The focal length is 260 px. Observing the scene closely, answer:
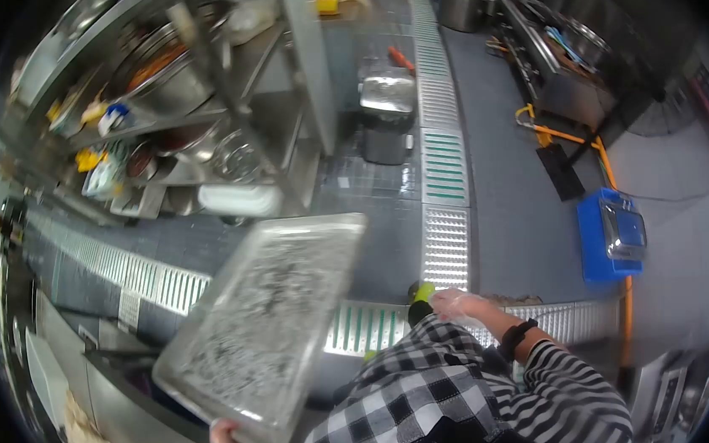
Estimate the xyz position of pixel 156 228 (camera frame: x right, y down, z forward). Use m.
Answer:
(-1.396, 0.055, 1.434)

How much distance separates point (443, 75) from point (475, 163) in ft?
2.394

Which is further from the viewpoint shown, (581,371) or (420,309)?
(420,309)

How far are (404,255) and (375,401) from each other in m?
1.155

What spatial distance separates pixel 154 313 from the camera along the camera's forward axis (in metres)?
1.245

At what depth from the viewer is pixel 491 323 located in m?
0.397

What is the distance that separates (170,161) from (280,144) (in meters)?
0.620

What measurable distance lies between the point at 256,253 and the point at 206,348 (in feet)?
1.055

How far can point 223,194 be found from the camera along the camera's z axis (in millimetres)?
1031

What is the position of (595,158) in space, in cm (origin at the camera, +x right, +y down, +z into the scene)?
(167.2, -43.0, 117.6)

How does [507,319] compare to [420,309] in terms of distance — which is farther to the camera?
[420,309]

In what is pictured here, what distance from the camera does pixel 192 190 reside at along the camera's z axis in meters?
1.441

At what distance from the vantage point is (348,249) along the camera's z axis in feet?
1.974

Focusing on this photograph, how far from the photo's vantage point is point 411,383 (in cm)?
23.0

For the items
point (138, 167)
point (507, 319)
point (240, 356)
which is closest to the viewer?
point (507, 319)

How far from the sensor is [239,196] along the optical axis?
40.70 inches

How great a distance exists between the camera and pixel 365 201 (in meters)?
1.469

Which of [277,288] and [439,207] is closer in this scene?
[277,288]

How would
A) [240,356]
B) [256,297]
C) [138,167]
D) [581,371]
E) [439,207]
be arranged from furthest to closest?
[439,207] > [138,167] > [256,297] > [240,356] > [581,371]

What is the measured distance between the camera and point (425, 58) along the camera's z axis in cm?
175.4

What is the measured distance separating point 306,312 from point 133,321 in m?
1.715

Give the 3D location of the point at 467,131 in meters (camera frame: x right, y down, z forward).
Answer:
(0.756, -0.601, 1.549)

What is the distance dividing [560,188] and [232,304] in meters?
1.833
